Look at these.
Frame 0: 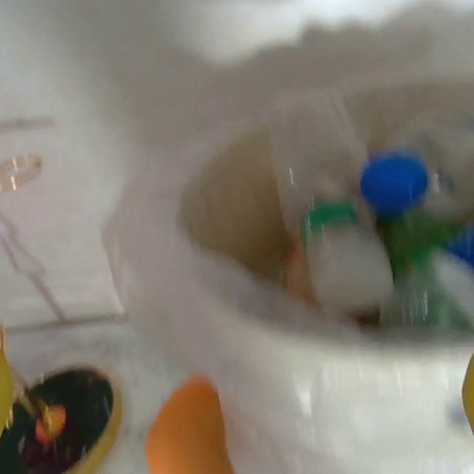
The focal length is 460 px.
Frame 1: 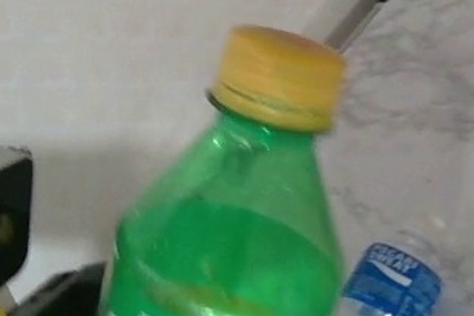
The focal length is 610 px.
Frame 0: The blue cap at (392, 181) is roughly 3.3 centimeters across.
